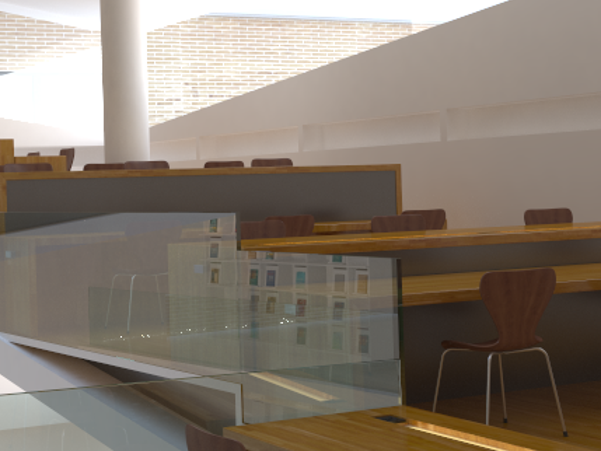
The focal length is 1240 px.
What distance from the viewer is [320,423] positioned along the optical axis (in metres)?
4.36

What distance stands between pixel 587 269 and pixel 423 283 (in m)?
1.06

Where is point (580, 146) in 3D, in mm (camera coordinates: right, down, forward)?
(1964, -565, 9021)

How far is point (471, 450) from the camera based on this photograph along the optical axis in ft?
12.8

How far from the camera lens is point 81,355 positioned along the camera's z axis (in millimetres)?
6890

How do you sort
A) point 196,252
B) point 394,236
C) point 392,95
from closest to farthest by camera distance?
point 196,252
point 394,236
point 392,95

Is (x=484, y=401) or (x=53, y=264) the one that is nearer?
(x=484, y=401)

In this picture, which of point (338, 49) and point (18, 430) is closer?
point (18, 430)

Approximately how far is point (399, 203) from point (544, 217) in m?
1.74

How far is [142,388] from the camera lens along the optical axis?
4249mm

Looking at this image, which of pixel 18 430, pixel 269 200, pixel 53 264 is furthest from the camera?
pixel 269 200

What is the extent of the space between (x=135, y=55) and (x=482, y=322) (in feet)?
19.8

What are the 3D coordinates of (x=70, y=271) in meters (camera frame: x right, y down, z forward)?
(-1.30, 0.26, 6.97)

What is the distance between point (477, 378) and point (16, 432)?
2.84 meters

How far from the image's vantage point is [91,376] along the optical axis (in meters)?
7.10

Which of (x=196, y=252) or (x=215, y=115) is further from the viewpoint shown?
(x=215, y=115)

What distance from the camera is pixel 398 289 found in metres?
4.72

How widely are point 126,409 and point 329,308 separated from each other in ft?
3.70

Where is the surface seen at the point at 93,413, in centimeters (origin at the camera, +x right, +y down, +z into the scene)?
(-70, 64, 417)

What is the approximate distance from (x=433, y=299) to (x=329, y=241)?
3.07 ft

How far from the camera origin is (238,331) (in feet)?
18.4

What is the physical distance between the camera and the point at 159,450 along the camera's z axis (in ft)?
14.1

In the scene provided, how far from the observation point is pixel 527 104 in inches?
385
